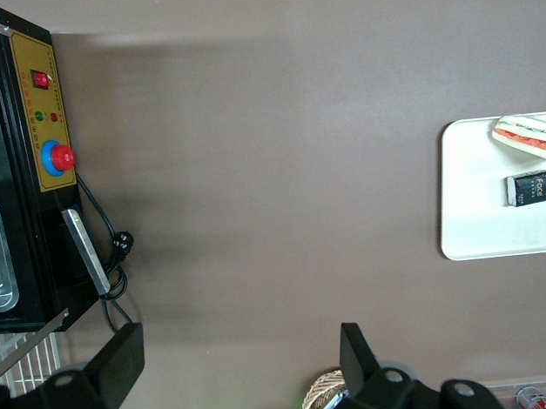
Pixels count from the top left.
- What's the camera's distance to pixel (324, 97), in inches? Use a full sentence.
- Pixel (324, 97) appears at a camera distance of 22.4 in.
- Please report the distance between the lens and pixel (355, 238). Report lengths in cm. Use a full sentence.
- From where the picture was taken, pixel (355, 238) is about 61.8 cm away.
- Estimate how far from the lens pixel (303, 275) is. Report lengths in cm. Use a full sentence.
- The camera is separated from pixel (303, 275) by 63.1 cm.
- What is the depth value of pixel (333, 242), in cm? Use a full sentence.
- Seen from the camera, pixel (333, 242) lies at a depth of 61.8 cm.
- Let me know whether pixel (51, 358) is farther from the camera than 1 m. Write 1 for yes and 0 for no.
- 0
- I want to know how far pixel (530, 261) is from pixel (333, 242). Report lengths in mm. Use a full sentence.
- The real-world distance between pixel (530, 261) and pixel (333, 242) is approximately 381 mm.
